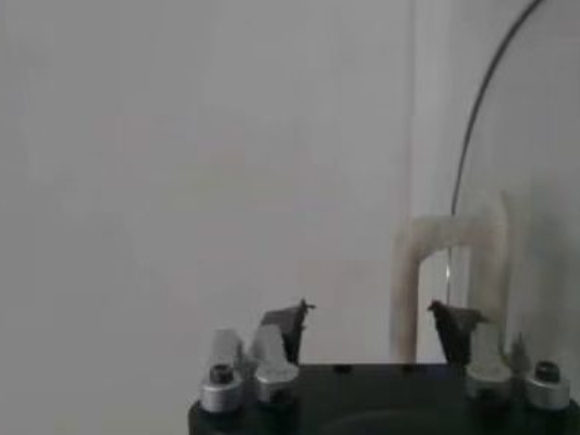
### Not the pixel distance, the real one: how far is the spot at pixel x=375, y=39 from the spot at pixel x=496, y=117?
About 252 millimeters

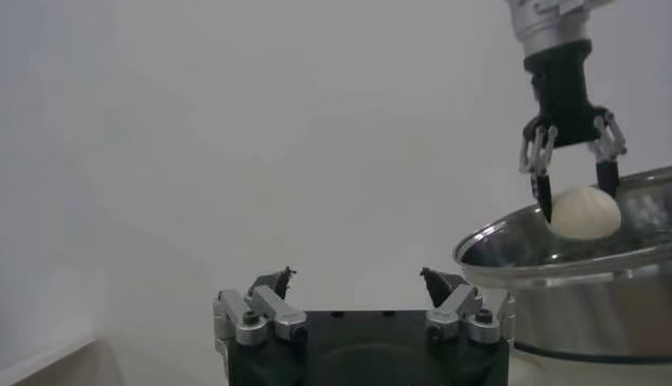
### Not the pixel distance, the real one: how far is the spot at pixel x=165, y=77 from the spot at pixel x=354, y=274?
About 502 millimeters

